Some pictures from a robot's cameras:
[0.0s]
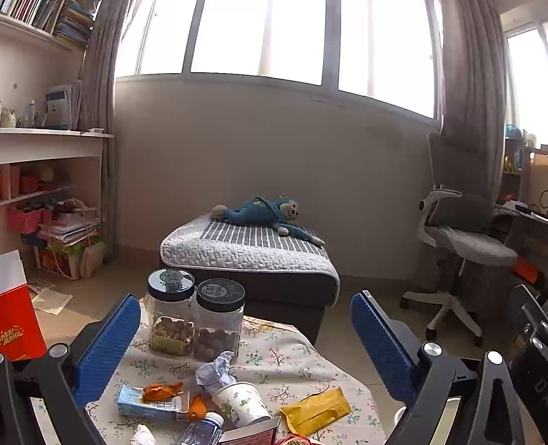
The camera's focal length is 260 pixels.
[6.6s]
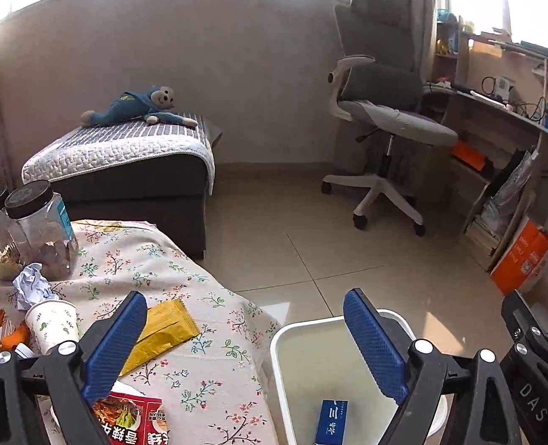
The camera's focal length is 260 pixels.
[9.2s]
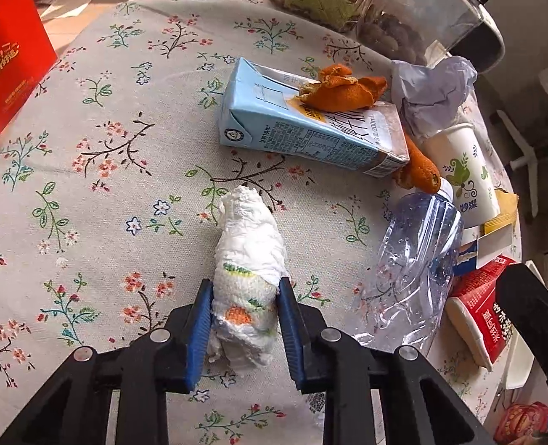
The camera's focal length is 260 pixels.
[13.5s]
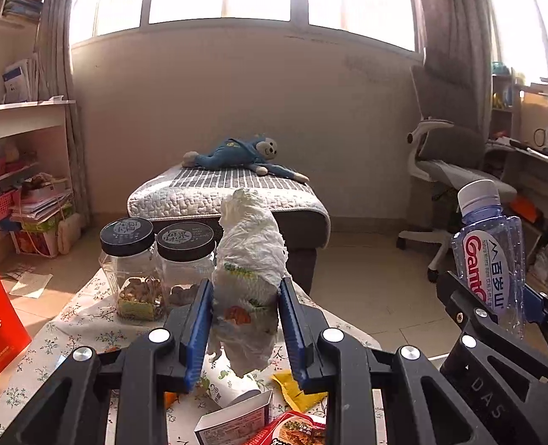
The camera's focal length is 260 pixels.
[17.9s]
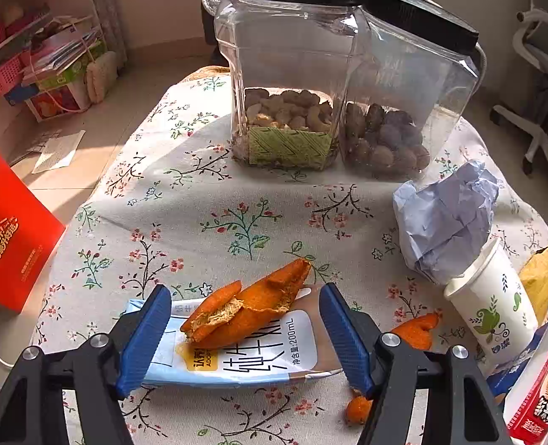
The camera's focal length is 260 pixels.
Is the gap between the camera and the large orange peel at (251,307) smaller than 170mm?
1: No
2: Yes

2

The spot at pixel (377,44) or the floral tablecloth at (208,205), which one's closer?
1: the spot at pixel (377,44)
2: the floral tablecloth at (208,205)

1

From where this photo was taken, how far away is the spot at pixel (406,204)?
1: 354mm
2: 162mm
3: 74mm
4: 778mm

2

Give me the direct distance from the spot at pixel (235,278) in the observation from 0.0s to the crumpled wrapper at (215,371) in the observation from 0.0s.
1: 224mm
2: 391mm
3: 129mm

2

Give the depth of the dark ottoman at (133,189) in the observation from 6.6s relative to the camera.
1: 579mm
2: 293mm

1

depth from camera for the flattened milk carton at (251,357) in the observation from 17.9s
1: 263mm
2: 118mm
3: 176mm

2

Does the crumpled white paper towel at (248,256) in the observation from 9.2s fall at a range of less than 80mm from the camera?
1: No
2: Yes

1

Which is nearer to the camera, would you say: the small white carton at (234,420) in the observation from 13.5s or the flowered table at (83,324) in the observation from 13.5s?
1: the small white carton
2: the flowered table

1

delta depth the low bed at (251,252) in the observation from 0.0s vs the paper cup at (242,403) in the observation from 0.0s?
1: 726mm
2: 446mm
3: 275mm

2

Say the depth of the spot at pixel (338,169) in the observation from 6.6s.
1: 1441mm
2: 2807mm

1

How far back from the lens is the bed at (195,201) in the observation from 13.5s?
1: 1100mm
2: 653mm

2

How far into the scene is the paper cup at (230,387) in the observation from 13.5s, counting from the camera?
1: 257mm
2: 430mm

1

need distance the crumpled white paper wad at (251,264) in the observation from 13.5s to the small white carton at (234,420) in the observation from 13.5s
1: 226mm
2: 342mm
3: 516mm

1

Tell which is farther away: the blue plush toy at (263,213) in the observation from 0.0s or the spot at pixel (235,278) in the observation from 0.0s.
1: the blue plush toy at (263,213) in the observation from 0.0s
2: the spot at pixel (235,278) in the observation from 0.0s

1

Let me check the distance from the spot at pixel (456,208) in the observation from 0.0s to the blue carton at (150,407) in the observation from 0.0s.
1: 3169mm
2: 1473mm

2

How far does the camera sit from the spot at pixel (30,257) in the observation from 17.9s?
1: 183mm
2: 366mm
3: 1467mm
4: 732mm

2

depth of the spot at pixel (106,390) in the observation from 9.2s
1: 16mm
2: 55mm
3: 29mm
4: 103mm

2

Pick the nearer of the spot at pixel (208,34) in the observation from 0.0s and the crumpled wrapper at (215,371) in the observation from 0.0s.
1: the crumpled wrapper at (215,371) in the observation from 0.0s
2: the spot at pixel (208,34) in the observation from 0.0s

1

